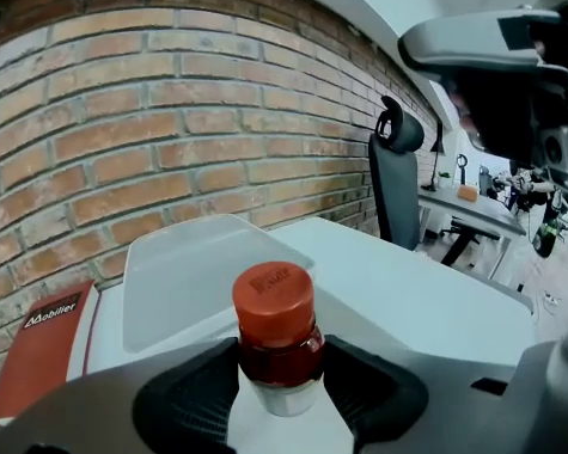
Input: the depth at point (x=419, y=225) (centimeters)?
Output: Depth: 70.3 cm.
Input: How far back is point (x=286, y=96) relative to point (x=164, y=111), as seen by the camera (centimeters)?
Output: Approximately 14.3 cm.
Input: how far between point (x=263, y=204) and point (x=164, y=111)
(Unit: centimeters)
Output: 29.2 cm
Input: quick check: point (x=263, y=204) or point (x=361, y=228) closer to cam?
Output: It's point (x=263, y=204).
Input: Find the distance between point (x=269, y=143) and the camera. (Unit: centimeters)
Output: 41.6 cm or so.
